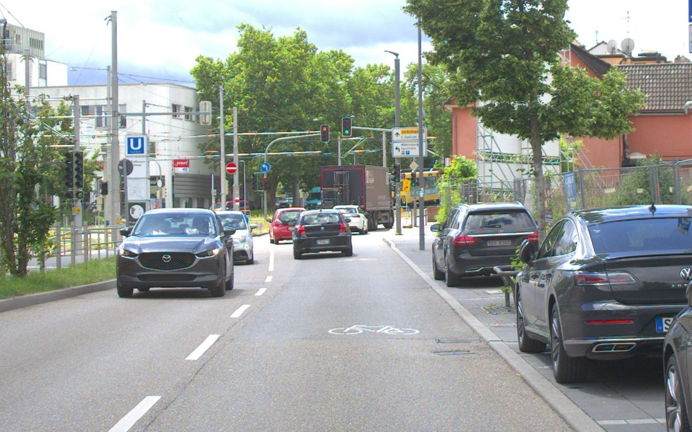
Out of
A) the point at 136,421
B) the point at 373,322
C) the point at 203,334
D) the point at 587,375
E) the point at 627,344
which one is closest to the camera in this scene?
the point at 136,421

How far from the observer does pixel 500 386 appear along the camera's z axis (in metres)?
13.0

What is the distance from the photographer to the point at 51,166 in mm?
26871

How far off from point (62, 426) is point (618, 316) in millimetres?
4158

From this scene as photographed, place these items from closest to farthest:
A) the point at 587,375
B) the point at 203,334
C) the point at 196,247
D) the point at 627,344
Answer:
1. the point at 627,344
2. the point at 587,375
3. the point at 203,334
4. the point at 196,247

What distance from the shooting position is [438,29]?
67.5 ft

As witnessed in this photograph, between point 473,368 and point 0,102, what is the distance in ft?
37.3

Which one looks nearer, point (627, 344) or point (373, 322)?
point (627, 344)

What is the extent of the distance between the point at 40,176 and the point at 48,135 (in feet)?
2.61

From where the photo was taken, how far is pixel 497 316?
66.6ft

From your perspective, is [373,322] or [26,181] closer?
[373,322]

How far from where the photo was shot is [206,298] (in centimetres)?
2520

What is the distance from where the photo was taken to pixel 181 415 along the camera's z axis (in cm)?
1130

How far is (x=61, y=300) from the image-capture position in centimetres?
2362

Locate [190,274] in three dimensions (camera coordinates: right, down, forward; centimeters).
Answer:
(-260, 97, 2590)

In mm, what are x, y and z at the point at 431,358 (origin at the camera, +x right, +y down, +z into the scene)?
(840, 1397, 15258)

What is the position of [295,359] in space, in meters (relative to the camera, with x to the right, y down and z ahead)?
(-0.50, 1.40, 15.26)

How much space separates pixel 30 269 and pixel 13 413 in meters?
16.2

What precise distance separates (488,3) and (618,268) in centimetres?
914

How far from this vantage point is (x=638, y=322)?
11.6 metres

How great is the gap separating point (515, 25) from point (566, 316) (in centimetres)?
823

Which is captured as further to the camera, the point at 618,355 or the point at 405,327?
the point at 405,327

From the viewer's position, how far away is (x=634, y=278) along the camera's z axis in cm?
1175
